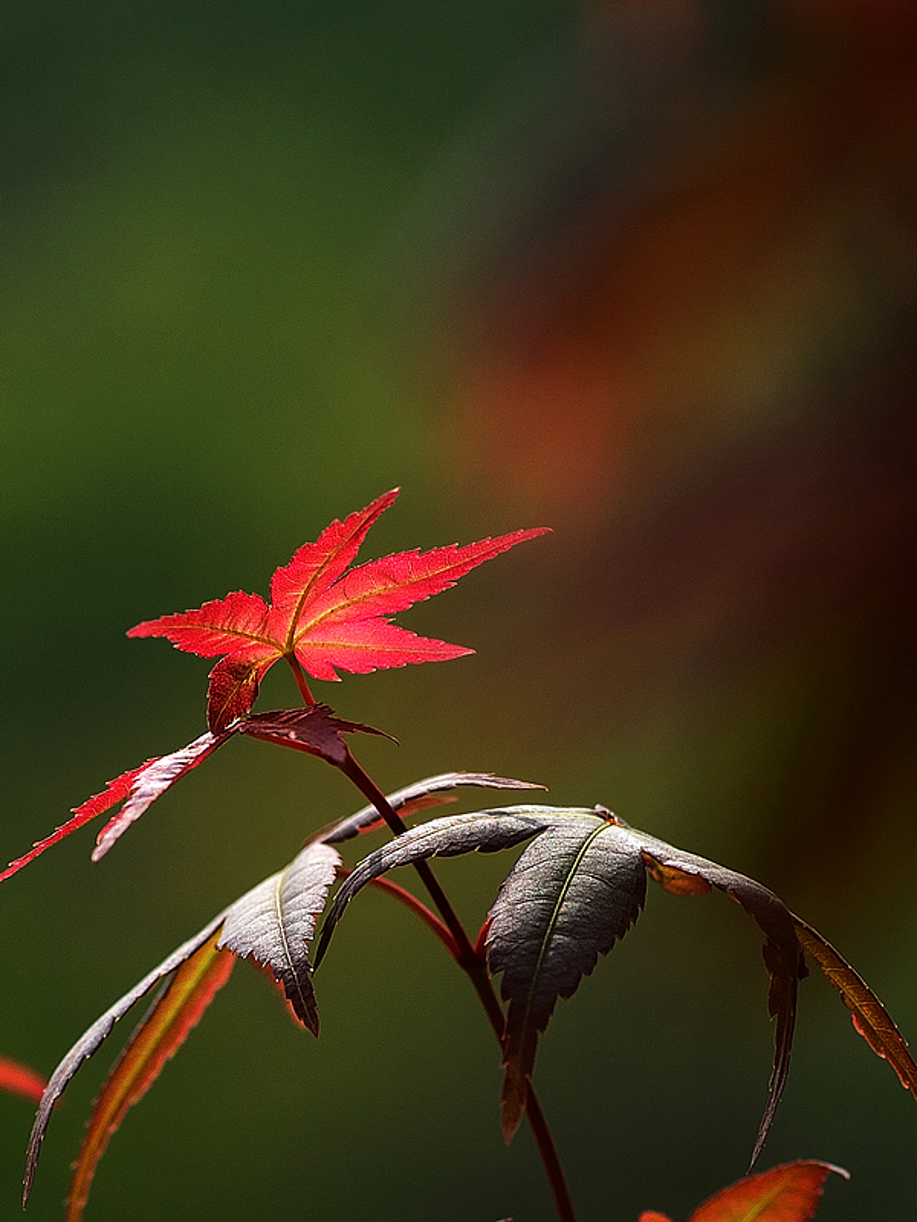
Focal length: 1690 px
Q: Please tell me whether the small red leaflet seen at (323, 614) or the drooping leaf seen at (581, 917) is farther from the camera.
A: small red leaflet
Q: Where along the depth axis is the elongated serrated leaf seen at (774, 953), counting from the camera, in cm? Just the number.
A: 16.9
